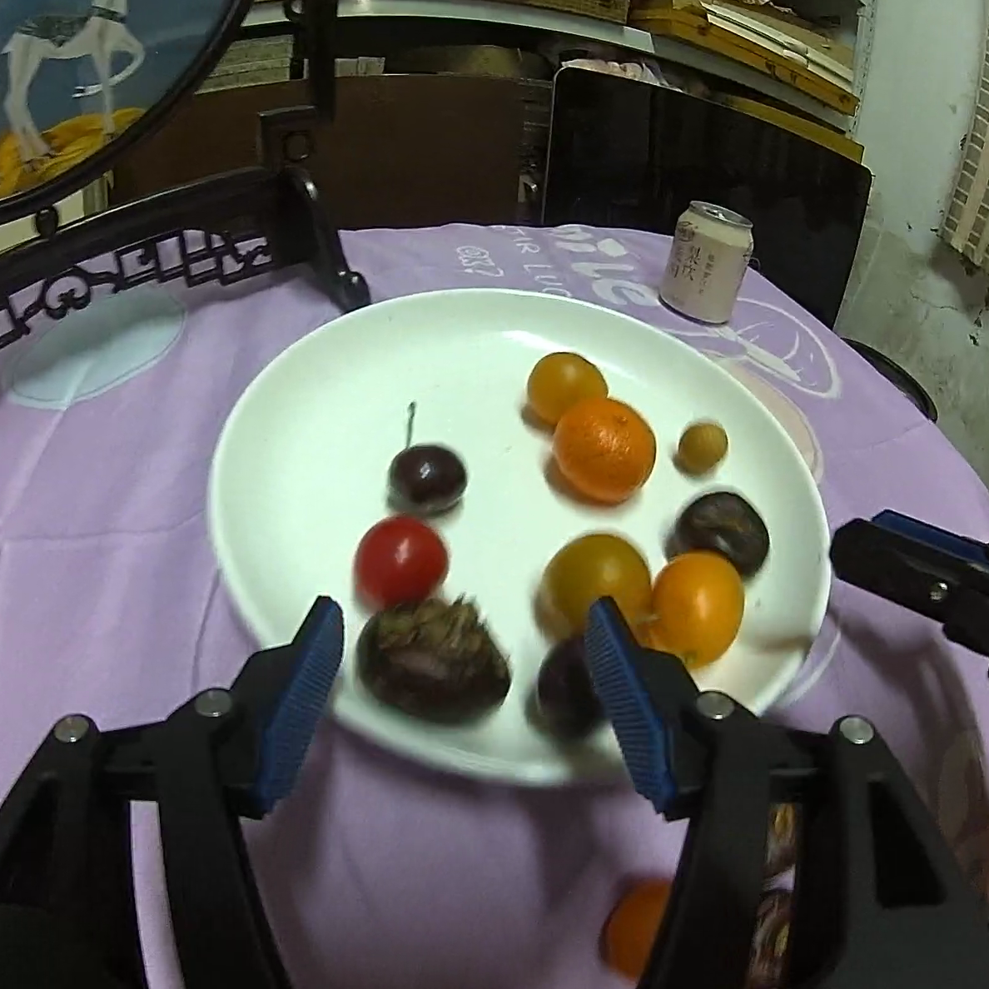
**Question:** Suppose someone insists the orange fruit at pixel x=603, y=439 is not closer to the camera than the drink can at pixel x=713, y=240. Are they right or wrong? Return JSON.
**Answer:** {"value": "wrong"}

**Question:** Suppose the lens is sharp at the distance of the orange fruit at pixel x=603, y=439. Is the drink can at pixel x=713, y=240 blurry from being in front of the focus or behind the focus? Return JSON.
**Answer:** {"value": "behind the focus"}

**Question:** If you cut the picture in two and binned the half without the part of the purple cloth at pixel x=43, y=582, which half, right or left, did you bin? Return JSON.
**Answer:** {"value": "right"}

